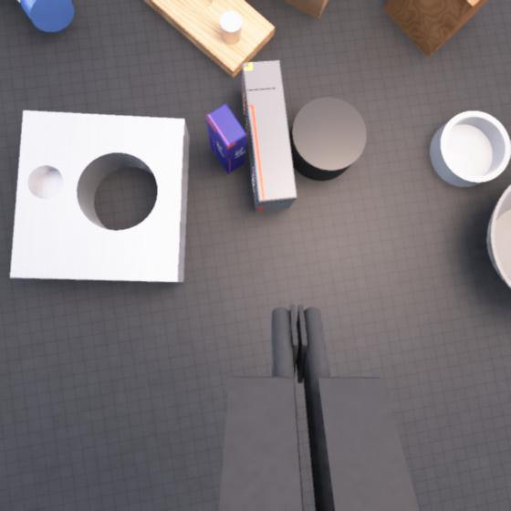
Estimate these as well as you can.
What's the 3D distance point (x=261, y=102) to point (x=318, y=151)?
5.0 centimetres
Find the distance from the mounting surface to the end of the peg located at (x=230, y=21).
1.4 centimetres
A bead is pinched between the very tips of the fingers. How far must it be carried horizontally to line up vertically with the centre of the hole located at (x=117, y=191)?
12.2 centimetres
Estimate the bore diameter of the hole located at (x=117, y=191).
5.3 centimetres
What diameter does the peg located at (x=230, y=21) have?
1.6 centimetres
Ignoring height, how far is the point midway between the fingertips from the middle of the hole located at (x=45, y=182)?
16.3 centimetres
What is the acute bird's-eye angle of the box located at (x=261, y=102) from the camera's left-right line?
83 deg
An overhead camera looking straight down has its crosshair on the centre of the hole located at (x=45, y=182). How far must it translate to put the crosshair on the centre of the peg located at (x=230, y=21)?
17.0 centimetres
